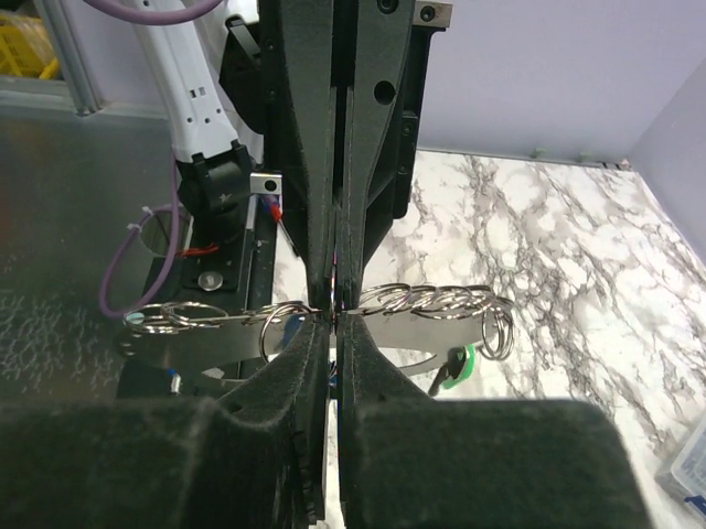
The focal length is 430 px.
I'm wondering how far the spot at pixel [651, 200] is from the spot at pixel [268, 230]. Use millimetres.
approximately 717 mm
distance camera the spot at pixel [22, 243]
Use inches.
approximately 21.6 in
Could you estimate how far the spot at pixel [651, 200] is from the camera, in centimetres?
approximately 81.4 cm
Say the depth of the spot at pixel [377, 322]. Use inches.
approximately 6.1 in
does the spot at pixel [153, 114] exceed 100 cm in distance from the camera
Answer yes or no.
no
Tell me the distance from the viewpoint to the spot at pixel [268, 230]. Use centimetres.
approximately 63.0 cm
